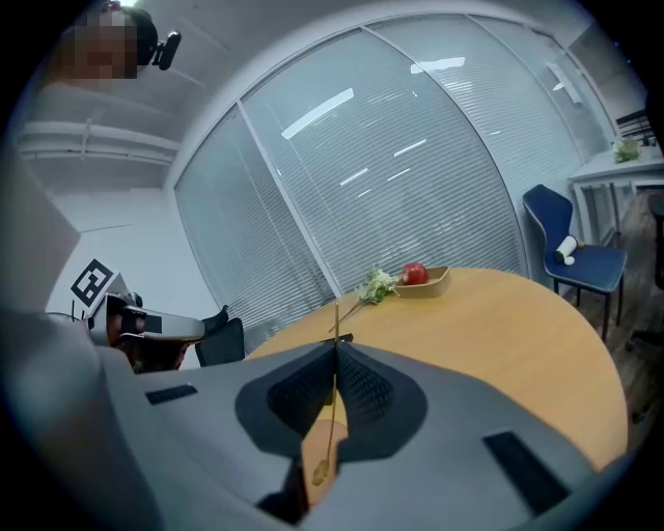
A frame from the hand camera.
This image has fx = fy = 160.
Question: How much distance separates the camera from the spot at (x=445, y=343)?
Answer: Approx. 8.8 in

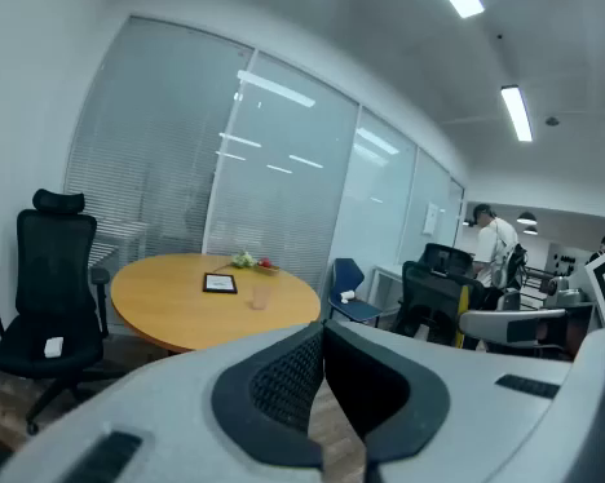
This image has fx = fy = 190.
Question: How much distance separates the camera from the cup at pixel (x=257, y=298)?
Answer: Approx. 30.2 in

